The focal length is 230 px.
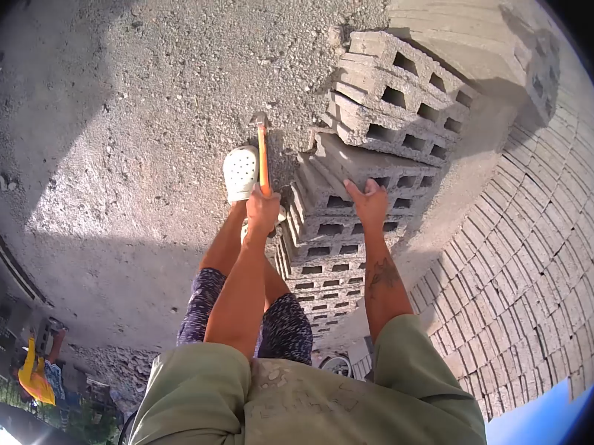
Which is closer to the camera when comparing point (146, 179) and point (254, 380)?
point (254, 380)

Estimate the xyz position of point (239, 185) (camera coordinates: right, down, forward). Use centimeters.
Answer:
(-17.7, -11.8, 68.7)

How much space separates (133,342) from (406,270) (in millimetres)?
2358

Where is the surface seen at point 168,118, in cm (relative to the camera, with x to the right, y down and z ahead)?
(-37.9, -32.3, 56.1)

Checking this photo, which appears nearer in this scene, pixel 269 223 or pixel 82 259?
pixel 269 223

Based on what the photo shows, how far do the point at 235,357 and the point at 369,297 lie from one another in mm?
258

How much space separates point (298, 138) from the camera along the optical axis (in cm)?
68.9

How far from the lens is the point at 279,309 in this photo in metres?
0.55

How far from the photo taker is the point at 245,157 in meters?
0.64

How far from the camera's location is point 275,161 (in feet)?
2.39

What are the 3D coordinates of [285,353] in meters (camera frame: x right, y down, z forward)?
(-0.021, 0.292, 0.452)

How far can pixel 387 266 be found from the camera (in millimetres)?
401

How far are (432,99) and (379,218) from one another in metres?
0.36

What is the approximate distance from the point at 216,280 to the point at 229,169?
0.37m

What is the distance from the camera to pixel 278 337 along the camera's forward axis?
0.49m

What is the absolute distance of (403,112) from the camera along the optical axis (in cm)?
47.2

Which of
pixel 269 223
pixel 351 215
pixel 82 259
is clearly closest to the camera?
pixel 269 223

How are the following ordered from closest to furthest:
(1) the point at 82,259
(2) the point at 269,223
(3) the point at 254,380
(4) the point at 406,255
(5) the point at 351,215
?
(3) the point at 254,380, (2) the point at 269,223, (5) the point at 351,215, (1) the point at 82,259, (4) the point at 406,255

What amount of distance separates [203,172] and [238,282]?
1.587 feet

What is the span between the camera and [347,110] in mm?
504

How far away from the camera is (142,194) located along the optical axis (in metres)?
0.70

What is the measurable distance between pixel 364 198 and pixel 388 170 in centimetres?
11.6
